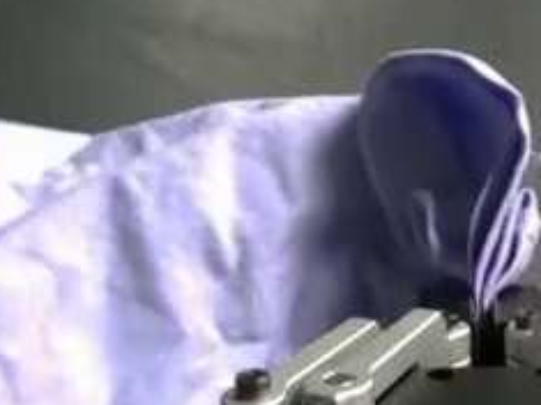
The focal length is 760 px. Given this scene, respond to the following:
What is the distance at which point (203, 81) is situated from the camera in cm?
38.6

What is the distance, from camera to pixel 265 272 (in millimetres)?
282

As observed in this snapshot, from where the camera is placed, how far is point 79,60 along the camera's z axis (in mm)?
369

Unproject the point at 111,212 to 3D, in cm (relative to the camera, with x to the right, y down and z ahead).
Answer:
(-5.3, 0.3, 28.5)

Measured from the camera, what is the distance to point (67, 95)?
1.156ft

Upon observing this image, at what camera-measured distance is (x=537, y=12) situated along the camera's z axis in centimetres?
58.1

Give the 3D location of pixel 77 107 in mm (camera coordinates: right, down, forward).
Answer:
(-81, -42, 349)

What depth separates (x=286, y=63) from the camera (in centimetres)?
42.0

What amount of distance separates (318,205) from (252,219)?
24mm

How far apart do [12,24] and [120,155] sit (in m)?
0.112

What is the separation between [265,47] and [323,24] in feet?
0.177

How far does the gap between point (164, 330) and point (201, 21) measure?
0.674 feet

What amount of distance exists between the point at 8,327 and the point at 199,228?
64 mm

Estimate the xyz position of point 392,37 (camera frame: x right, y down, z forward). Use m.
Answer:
(0.077, -0.105, 0.476)

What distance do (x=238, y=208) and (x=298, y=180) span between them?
23mm

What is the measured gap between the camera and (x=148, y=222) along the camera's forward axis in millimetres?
282

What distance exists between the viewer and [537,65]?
51.9 cm

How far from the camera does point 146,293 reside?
0.272m

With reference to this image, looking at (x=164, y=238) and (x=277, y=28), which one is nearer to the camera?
(x=164, y=238)
